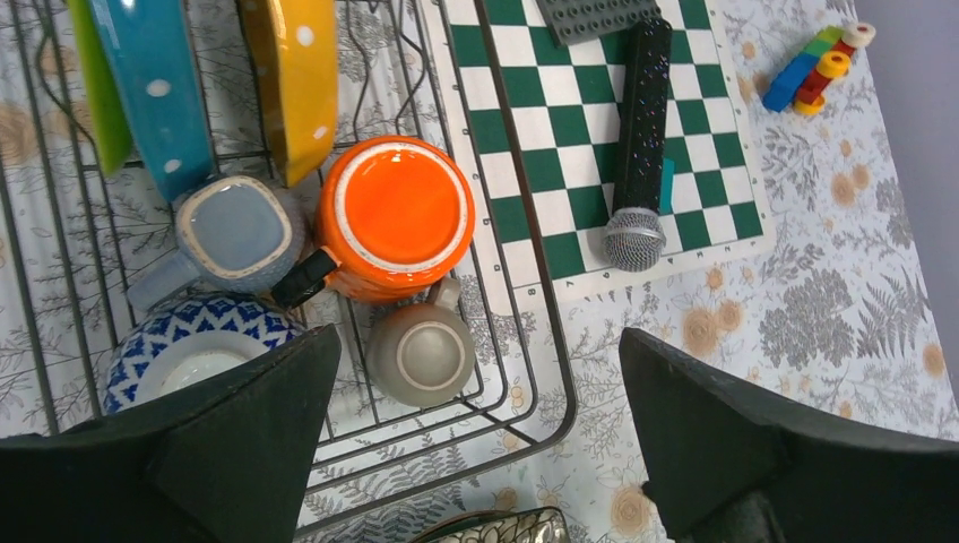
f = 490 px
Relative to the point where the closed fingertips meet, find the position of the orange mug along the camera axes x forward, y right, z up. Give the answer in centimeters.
(10.4, -4.3, 5.3)
